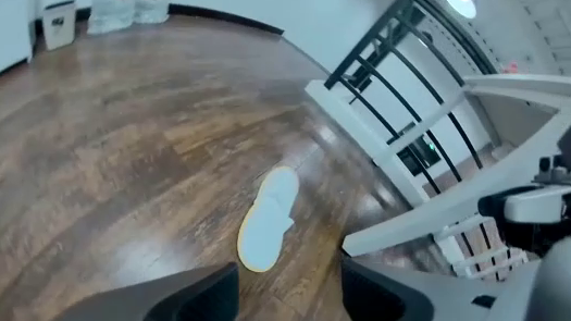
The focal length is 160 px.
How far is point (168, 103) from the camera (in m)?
0.43
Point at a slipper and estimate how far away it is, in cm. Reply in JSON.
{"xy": [264, 220], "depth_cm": 41.9}
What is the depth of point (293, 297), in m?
0.35
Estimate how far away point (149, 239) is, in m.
0.26
